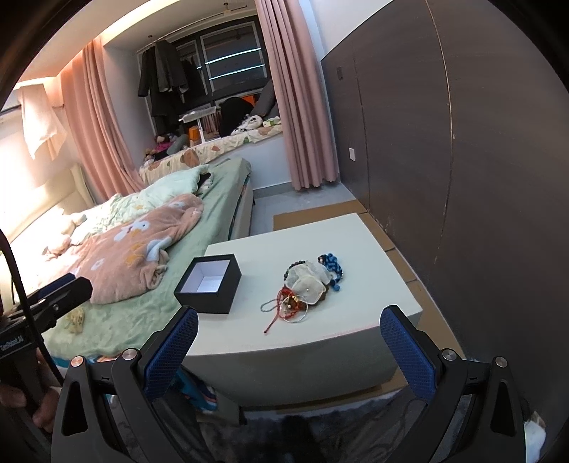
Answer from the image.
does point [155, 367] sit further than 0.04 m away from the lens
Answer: yes
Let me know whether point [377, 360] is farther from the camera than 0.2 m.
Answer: yes
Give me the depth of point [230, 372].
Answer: 0.357 m
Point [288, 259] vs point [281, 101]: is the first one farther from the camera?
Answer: no
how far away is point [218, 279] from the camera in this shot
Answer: 0.484 m
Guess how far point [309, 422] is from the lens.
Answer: 0.505 m
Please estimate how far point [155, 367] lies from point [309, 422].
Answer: 0.674 m
